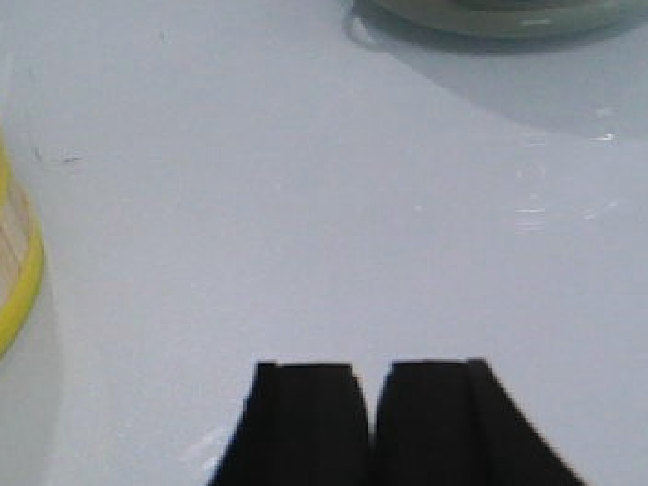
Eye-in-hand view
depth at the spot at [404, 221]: 449 millimeters
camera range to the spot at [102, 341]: 415 millimeters
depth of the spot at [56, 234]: 472 millimeters
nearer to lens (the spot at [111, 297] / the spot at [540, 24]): the spot at [111, 297]
